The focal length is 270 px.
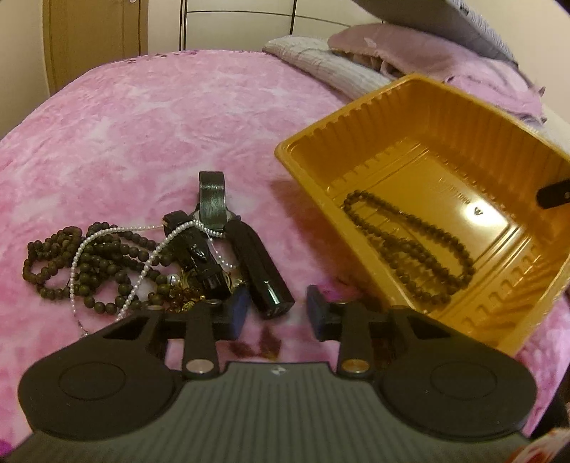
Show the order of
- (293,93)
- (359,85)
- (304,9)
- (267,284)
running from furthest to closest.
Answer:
1. (304,9)
2. (293,93)
3. (359,85)
4. (267,284)

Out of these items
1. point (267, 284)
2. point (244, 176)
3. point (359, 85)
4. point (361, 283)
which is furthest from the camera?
point (359, 85)

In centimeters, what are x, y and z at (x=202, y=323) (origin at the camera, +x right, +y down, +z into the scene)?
(-2.5, 3.3, 8.1)

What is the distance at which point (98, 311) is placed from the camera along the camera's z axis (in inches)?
5.20

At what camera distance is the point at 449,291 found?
0.17 m

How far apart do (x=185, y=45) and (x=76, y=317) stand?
222.6cm

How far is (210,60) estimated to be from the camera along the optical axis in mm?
820

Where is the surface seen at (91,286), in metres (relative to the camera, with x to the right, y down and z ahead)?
(-0.126, 0.042, 0.143)

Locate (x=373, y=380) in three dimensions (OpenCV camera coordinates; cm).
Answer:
(2.4, 3.9, 5.5)

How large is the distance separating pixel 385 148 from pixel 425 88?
9.5 cm

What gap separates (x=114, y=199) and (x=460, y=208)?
0.34 m

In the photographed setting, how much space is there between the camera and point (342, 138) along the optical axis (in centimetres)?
27.4

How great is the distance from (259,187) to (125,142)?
0.733ft

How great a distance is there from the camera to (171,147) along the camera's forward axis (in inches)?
12.80

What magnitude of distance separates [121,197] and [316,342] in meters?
0.22

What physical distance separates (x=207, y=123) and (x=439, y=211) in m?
0.35

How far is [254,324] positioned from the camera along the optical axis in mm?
155

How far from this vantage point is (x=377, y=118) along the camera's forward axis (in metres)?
0.27

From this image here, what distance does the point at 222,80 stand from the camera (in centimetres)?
61.9

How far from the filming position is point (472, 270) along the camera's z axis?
0.17 meters

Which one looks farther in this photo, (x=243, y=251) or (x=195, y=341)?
(x=243, y=251)

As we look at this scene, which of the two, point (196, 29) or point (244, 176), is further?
point (196, 29)

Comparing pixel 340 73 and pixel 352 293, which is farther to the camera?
pixel 340 73
